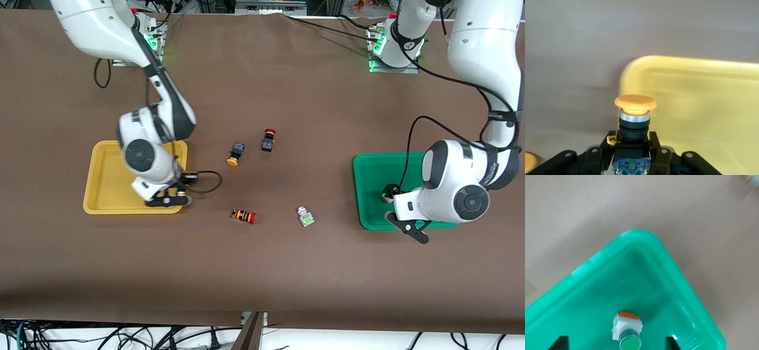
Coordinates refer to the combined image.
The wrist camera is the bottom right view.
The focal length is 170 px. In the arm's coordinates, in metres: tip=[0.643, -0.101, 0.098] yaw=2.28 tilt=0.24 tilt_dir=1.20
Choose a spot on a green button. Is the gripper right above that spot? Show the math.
Green button: pixel (628, 332)
Spot straight below the gripper: (613, 297)
Gap right in the picture ≈ 0.016 m
Gap up in the picture ≈ -0.036 m
Picture right, in the arm's axes = (cos(yaw), sin(yaw)) = (cos(2.28), sin(2.28)) = (-0.651, 0.759)
Picture up, in the arm's axes = (-sin(yaw), cos(yaw)) = (-0.759, -0.651)
Move = gap right × picture right + gap up × picture up = 0.016 × (-0.651, 0.759) + (-0.036) × (-0.759, -0.651) = (0.017, 0.036) m
Target = tip + move = (0.643, -0.101) + (0.017, 0.036) = (0.660, -0.065) m
Distance to move = √(0.017² + 0.036²) = 0.040 m
Lined up (within 0.02 m)? 0.040 ≥ 0.02, so no
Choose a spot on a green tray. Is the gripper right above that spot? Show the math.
Green tray: pixel (595, 269)
Spot straight below the gripper: (613, 297)
Gap right in the picture ≈ -0.023 m
Gap up in the picture ≈ 0.046 m
Picture right, in the arm's axes = (cos(yaw), sin(yaw)) = (cos(2.28), sin(2.28)) = (-0.651, 0.759)
Picture up, in the arm's axes = (-sin(yaw), cos(yaw)) = (-0.759, -0.651)
Move = gap right × picture right + gap up × picture up = -0.023 × (-0.651, 0.759) + 0.046 × (-0.759, -0.651) = (-0.020, -0.047) m
Target = tip + move = (0.643, -0.101) + (-0.020, -0.047) = (0.623, -0.148) m
Distance to move = √((-0.020)² + (-0.047)²) = 0.051 m
Lined up (within 0.02 m)? 0.051 ≥ 0.02, so no
